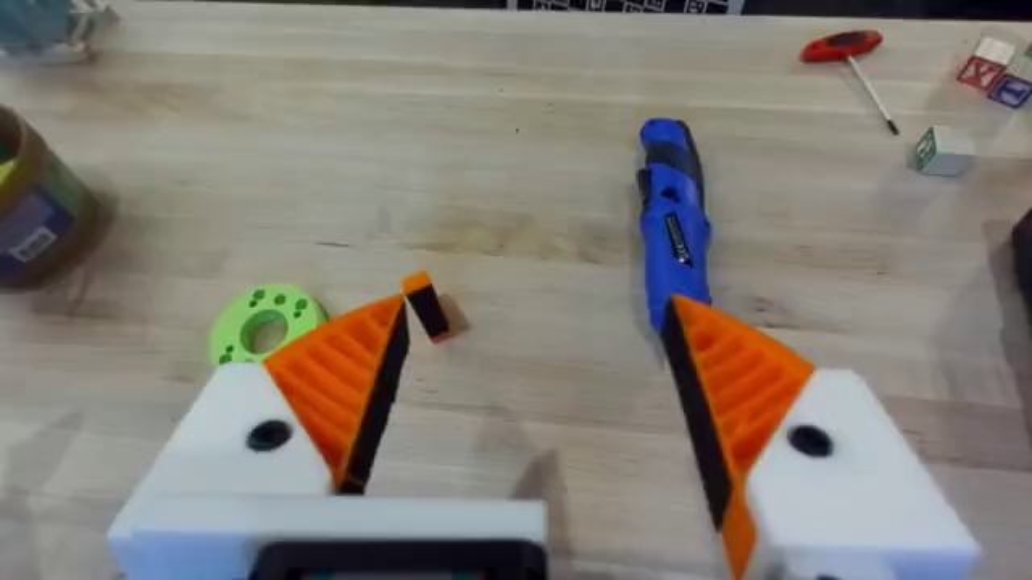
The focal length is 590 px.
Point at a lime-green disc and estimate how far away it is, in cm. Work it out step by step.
Location: (274, 300)
Endpoints: (210, 351), (306, 294)
Span in pixels = sqrt((306 - 210)**2 + (351 - 294)**2) = 112 px
Actual span ~ 8.4 cm
Distance from the camera = focal length * actual span / span in pixels = 590 * 8.4 / 112 = 44.2 cm
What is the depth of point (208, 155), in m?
0.585
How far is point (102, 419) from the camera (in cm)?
46.3
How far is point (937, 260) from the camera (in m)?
0.478
